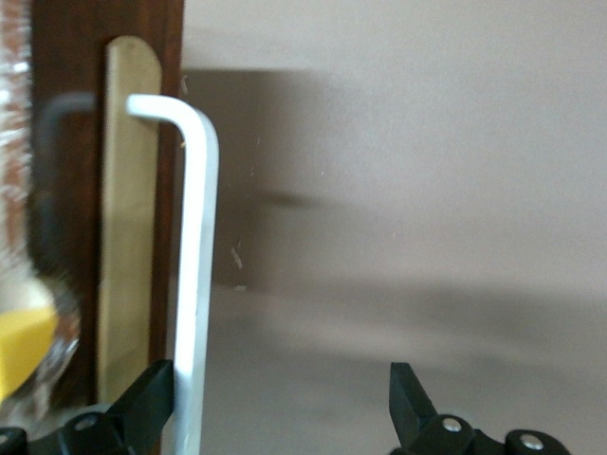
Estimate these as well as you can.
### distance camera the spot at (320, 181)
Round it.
roughly 27 cm

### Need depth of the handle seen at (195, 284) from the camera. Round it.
roughly 14 cm

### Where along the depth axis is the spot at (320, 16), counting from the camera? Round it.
roughly 26 cm

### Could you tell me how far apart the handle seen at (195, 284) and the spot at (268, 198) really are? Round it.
roughly 15 cm

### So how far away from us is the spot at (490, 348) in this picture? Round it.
roughly 26 cm

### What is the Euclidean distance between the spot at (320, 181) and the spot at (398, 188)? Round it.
roughly 6 cm

